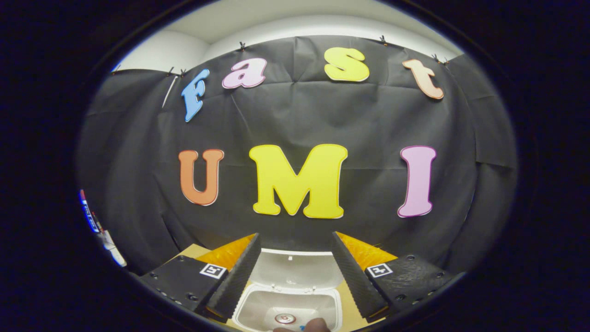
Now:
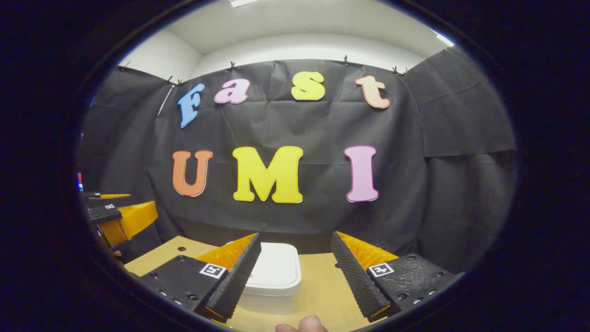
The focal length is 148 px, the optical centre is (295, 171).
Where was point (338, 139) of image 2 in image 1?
[391, 136]
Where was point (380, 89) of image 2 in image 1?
[430, 76]
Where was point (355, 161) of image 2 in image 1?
[412, 166]
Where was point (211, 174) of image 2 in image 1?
[224, 179]
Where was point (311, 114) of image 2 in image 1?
[355, 99]
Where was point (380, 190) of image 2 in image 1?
[433, 202]
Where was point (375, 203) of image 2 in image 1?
[423, 217]
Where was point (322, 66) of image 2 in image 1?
[358, 43]
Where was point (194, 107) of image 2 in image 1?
[199, 96]
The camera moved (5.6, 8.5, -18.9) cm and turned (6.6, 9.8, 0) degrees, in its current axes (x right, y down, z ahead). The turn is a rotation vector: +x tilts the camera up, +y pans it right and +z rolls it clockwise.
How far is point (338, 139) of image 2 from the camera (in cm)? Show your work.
Match in image 1: (391, 136)
Lens distortion: too large to triangulate
Depth: about 69.1 cm
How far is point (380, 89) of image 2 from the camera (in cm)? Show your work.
Match in image 1: (430, 76)
Lens distortion: too large to triangulate
Depth: about 65.6 cm
